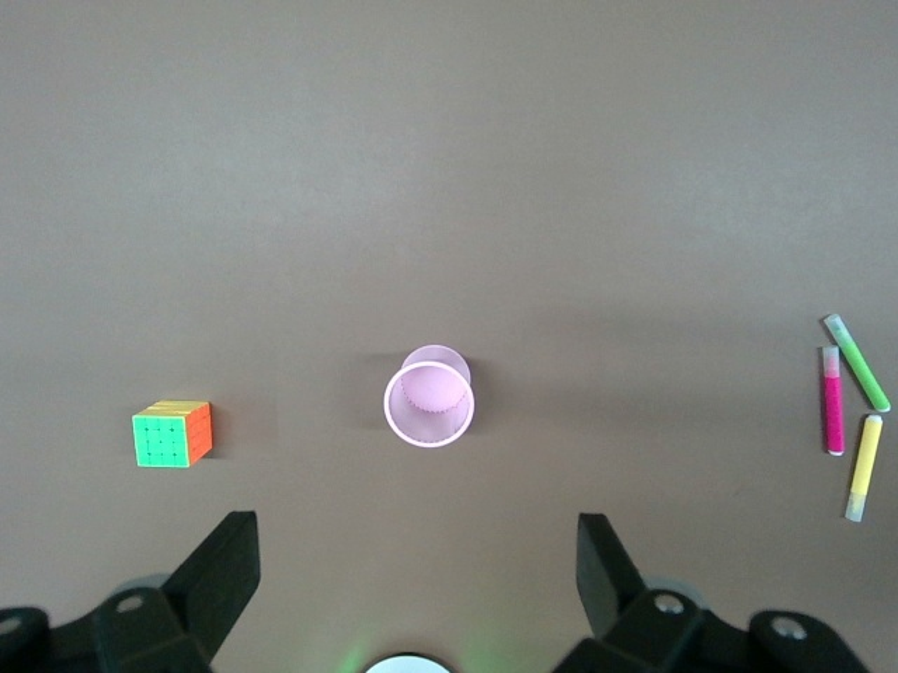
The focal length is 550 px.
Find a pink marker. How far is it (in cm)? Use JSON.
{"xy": [831, 351], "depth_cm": 61.8}
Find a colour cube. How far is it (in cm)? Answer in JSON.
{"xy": [173, 431], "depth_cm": 61.0}
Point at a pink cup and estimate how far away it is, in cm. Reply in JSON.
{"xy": [428, 398], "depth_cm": 63.2}
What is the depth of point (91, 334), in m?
0.649
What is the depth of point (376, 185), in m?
0.606
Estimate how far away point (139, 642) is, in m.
0.092
